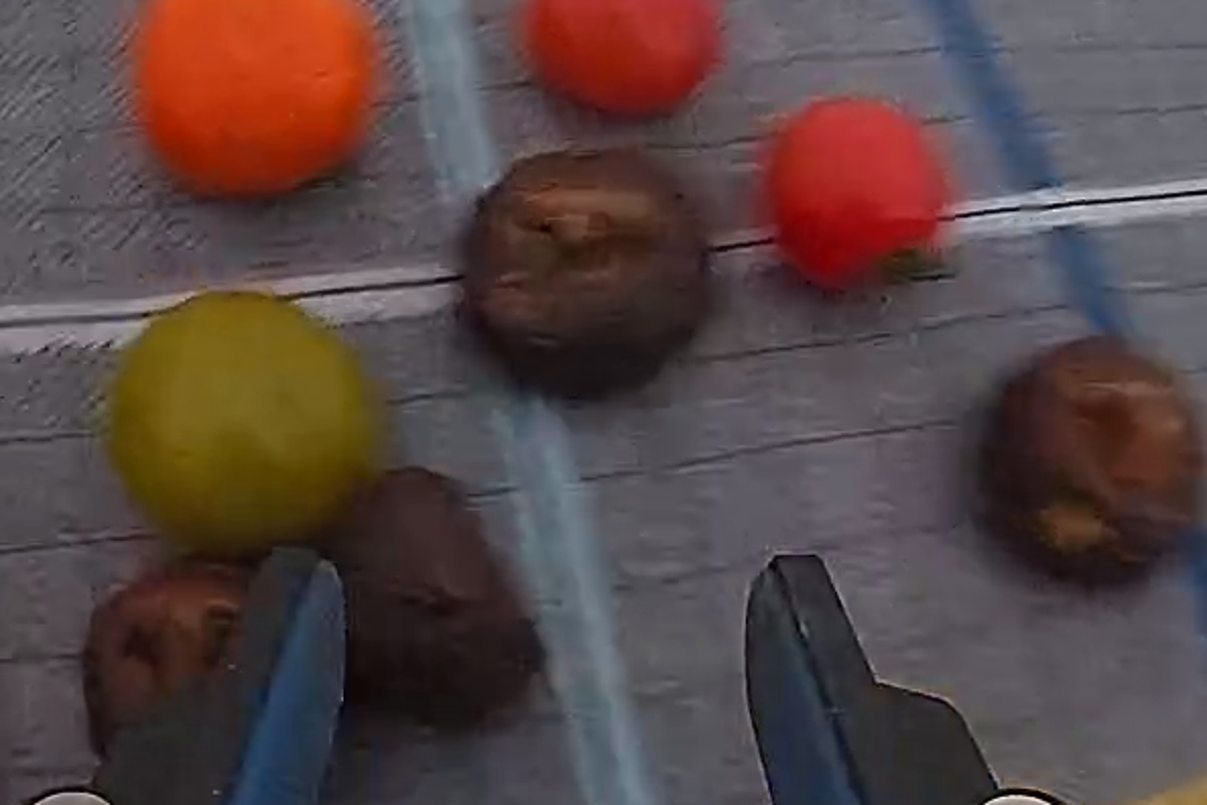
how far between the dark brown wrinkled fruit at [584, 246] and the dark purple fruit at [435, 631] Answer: ~5.9 centimetres
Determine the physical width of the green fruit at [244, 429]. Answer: ~3.4 centimetres
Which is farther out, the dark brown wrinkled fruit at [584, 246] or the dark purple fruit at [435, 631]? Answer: the dark brown wrinkled fruit
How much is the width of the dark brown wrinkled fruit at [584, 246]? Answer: ~3.6 centimetres
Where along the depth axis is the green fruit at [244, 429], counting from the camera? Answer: ~15.2 centimetres
